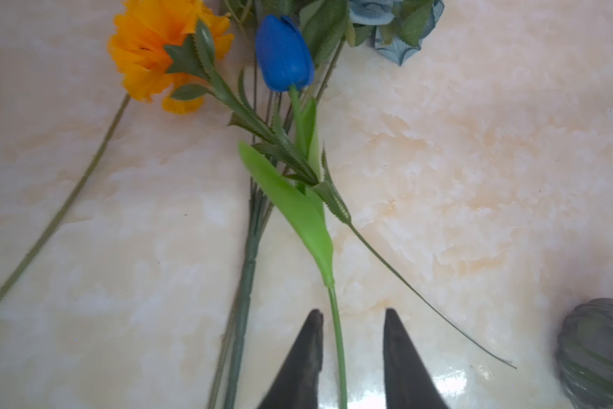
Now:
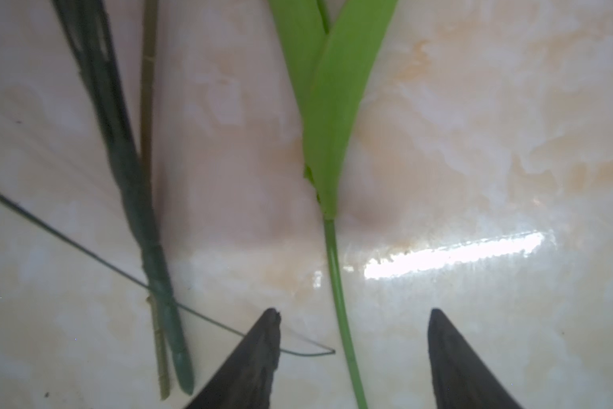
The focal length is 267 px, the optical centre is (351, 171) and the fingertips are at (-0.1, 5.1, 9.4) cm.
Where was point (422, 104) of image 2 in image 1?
[393, 227]
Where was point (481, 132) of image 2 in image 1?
[419, 242]
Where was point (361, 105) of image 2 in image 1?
[366, 224]
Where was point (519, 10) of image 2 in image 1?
[429, 193]
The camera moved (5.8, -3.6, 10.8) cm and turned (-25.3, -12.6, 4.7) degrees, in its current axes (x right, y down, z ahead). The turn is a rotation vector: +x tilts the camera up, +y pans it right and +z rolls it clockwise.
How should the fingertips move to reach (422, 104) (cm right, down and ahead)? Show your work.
Same point in image 1: (393, 227)
Lens distortion: small
With the camera's turn undone = (393, 227) rotated by (25.3, 12.6, -4.7) degrees = (458, 100)
Disparity in x = 458 - 422 = 36 px
Pixels from centre = 458 - 351 = 107 px
Depth = (focal length * move right - pixels from centre * move ahead) / disparity = (267 * 5.8 - 107 * 10.8) / 36 = (1548.6 - 1155.6) / 36 = 393 / 36 = 10.9 cm
Right of the camera ≈ 2.9 cm
Down from the camera ≈ -2.5 cm
From the fingertips = (right, down, depth) - fingertips = (2.9, -2.5, 10.9) - (-0.1, 5.1, 9.4) = (3.0, -7.6, 1.5) cm
Between the fingers? no
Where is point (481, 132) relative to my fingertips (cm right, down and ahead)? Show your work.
Same point in image 1: (419, 242)
Lens distortion: small, but non-square pixels can throw off triangulation
Depth by eye ≈ 10.7 cm
Right of the camera = (x - centre x) * depth / focal length = (481 - 351) * 10.7 / 267 = 5.2 cm
Down from the camera = (y - centre y) * depth / focal length = (132 - 171) * 10.7 / 267 = -1.6 cm
From the fingertips = (right, down, depth) - fingertips = (5.2, -1.6, 10.7) - (-0.1, 5.1, 9.4) = (5.3, -6.7, 1.3) cm
Between the fingers? no
